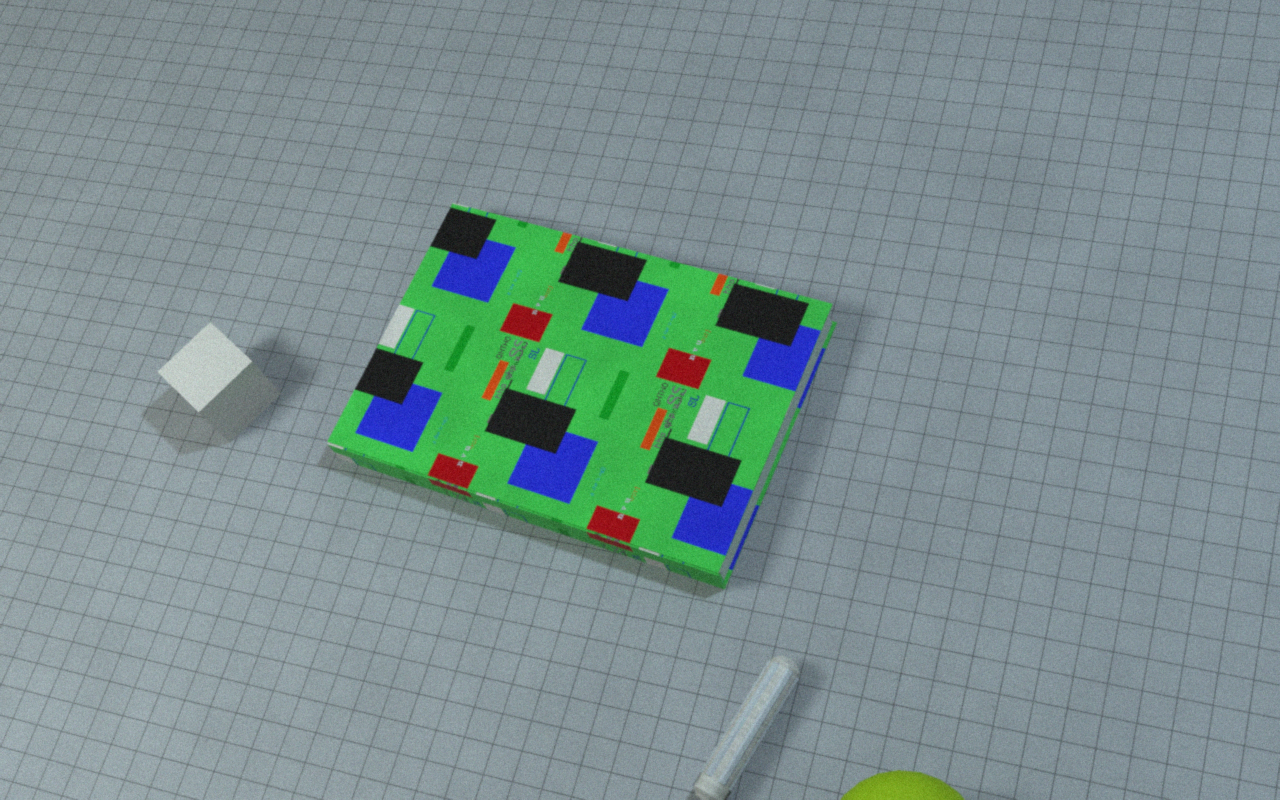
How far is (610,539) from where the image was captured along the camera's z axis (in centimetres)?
81.5

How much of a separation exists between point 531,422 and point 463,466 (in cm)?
4.0

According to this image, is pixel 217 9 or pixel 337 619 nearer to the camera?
pixel 337 619

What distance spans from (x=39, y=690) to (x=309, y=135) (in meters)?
0.35

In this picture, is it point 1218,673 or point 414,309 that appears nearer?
point 1218,673

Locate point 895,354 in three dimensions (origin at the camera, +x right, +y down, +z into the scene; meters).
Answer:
(0.128, -0.023, 0.847)

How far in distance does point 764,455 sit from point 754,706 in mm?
122

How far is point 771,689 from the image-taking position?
0.77 meters

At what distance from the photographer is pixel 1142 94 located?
0.88 meters

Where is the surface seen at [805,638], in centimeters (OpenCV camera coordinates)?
(7.7, 11.1, 79.1)

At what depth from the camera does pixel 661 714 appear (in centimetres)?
79.0

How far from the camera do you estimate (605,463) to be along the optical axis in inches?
32.77

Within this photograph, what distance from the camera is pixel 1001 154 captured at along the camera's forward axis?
2.902 feet

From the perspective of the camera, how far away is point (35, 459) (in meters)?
0.93

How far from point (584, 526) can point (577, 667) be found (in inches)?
2.65

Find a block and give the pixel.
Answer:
(220, 382)

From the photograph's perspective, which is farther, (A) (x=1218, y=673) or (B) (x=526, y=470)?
(B) (x=526, y=470)

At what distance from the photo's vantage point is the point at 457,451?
85.4 centimetres
